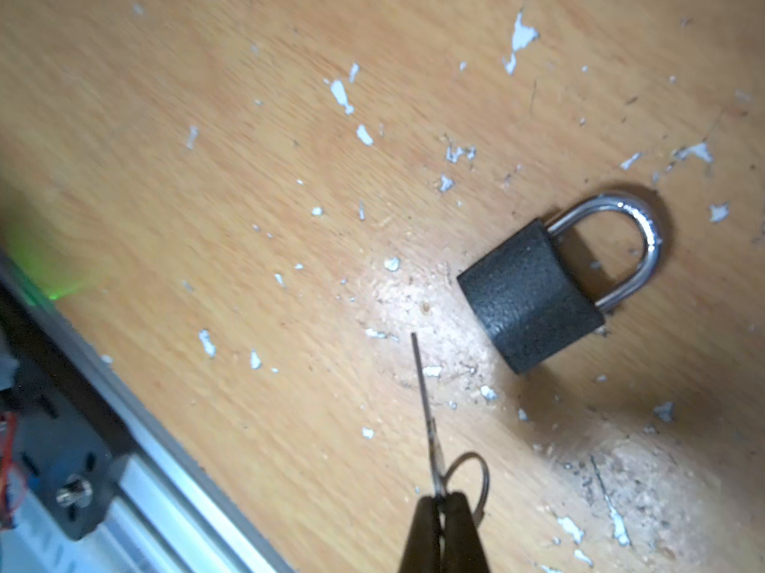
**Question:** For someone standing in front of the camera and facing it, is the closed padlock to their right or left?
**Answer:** Left.

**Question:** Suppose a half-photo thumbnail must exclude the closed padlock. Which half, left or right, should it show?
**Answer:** Left.

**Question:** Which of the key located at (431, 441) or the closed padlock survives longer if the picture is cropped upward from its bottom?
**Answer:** The closed padlock.

